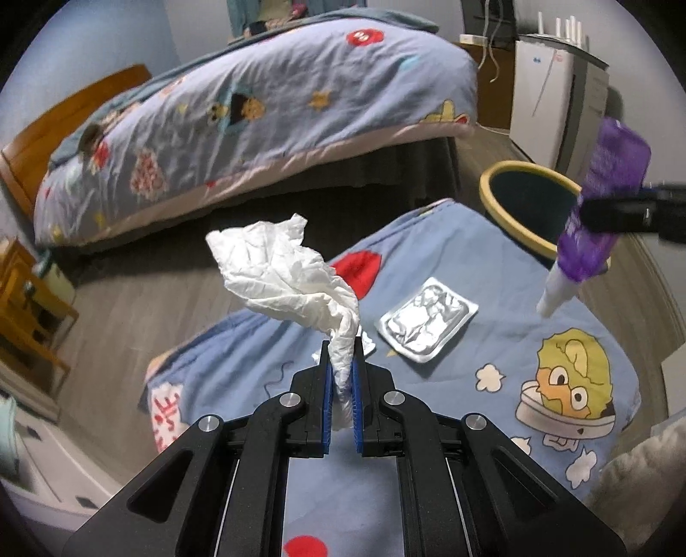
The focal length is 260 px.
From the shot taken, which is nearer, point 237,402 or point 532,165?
point 237,402

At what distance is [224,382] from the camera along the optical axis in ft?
0.806

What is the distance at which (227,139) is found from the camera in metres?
0.491

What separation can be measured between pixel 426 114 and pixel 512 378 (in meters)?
0.388

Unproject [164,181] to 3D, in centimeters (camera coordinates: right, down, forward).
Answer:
(-48.1, -27.3, 55.6)

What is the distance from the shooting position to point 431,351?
9.12 inches

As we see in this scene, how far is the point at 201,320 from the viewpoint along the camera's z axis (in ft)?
1.992

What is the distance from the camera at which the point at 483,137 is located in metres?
1.051

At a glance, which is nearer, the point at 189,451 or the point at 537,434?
the point at 189,451

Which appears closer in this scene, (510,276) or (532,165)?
(510,276)

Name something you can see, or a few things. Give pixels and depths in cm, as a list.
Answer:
- crumpled tissue [292, 274]: 12.1 cm
- blue cloth [450, 266]: 30.3 cm

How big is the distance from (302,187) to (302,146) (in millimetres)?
145

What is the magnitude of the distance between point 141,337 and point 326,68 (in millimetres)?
835

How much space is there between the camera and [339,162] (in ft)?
1.735

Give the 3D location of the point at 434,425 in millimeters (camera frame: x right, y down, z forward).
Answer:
(26, 40, 63)

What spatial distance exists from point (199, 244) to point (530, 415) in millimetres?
940

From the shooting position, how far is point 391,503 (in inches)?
6.45

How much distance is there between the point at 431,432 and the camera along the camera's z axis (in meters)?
0.060
